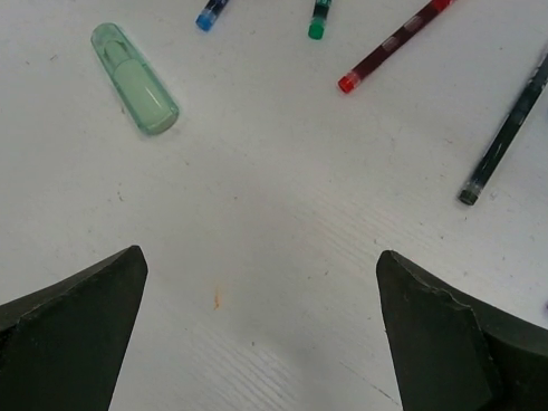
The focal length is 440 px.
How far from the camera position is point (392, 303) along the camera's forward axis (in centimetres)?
13.2

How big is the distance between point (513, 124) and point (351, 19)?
11.9cm

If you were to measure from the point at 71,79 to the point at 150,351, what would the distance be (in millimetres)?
187

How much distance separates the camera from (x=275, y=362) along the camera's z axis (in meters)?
0.248

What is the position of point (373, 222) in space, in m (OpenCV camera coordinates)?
(0.058, 0.010, 0.255)

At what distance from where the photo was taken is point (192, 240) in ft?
0.874

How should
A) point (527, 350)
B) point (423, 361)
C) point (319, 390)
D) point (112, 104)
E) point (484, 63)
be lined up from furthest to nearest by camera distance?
point (112, 104)
point (484, 63)
point (319, 390)
point (423, 361)
point (527, 350)

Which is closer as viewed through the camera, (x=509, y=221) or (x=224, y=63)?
(x=509, y=221)

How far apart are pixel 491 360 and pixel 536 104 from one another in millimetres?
236

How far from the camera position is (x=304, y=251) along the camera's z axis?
0.257 m

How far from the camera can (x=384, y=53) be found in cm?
26.6

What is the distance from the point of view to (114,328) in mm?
124

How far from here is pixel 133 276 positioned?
0.461 ft

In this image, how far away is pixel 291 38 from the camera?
0.282 m

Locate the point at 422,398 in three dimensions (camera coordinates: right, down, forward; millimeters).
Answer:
(36, 47, 105)

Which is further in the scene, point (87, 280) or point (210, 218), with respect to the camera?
point (210, 218)

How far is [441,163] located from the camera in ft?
0.842

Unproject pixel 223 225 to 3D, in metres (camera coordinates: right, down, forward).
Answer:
(-0.030, 0.012, 0.266)

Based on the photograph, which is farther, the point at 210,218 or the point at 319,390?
the point at 210,218

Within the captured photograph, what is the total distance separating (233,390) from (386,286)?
5.80 inches

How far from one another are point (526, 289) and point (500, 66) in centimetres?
13.3

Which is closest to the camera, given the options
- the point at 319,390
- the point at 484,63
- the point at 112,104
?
the point at 319,390

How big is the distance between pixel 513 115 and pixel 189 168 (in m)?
0.195
